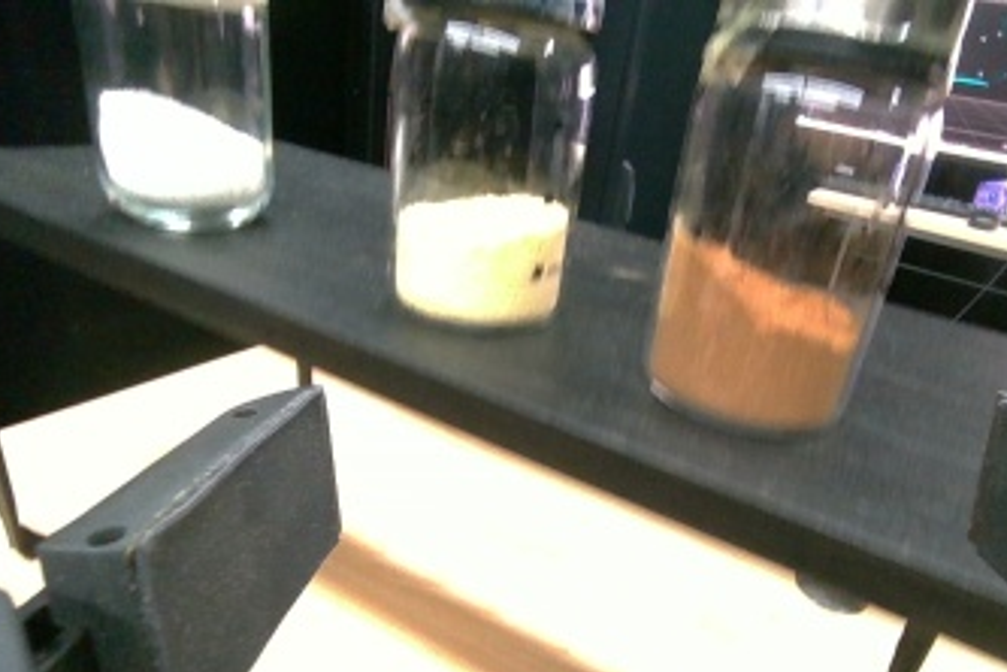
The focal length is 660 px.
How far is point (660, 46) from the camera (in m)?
1.536
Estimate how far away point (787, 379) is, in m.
0.159
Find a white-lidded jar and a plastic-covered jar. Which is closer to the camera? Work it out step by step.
White-lidded jar: at (170, 52), depth ~ 21.7 cm
Plastic-covered jar: at (491, 65), depth ~ 17.0 cm
Compare the depths: 17.0 < 21.7
Closer to the camera: plastic-covered jar
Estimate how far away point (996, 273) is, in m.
1.579
